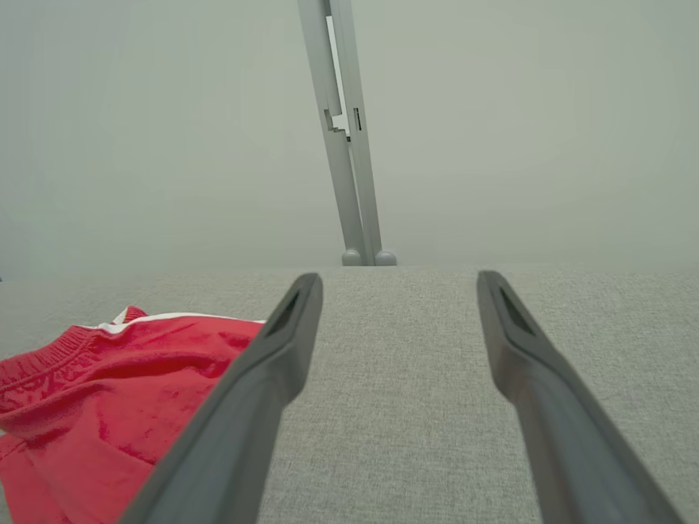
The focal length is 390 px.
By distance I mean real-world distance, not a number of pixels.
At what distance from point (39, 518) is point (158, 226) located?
0.733 metres

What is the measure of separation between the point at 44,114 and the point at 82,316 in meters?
0.606

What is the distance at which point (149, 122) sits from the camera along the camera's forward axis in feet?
2.488

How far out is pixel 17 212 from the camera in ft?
3.154

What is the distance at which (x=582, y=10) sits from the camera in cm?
48.7

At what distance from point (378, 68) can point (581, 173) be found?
35.7 centimetres

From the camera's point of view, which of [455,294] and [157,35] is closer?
[455,294]

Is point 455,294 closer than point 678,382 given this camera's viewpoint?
No

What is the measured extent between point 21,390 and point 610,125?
27.72 inches

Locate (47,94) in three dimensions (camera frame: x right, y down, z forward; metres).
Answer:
(-0.579, -0.323, 0.785)

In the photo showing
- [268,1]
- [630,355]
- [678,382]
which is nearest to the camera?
[678,382]

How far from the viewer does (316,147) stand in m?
0.692

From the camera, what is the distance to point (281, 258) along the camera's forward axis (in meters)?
0.828

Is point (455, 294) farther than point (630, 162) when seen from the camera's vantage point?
No

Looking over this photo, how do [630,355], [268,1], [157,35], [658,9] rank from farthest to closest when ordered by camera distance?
1. [157,35]
2. [268,1]
3. [658,9]
4. [630,355]

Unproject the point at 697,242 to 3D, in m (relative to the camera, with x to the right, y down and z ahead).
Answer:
(0.564, -0.030, 0.581)

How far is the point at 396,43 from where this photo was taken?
57.1 cm

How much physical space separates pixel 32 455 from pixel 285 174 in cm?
56.9

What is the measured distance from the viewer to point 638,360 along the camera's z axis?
0.253 m

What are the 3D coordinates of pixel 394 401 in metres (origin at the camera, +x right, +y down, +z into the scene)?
(0.030, 0.092, 0.259)

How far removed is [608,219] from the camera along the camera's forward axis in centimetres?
60.4

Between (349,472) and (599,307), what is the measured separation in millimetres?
240

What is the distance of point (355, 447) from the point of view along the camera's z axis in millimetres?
235
